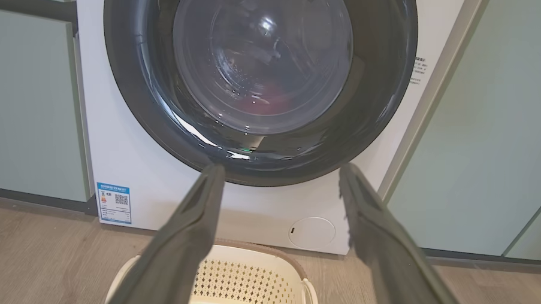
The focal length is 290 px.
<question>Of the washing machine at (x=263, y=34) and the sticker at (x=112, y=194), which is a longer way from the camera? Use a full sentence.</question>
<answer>Ranking the washing machine at (x=263, y=34) and the sticker at (x=112, y=194) by depth, the farther comes out as the sticker.</answer>
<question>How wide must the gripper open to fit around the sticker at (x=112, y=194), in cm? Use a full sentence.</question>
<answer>The sticker at (x=112, y=194) is approximately 7.1 cm in width.</answer>
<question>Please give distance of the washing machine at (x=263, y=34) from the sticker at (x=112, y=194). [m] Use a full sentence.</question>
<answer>The distance of the washing machine at (x=263, y=34) from the sticker at (x=112, y=194) is about 0.476 m.</answer>
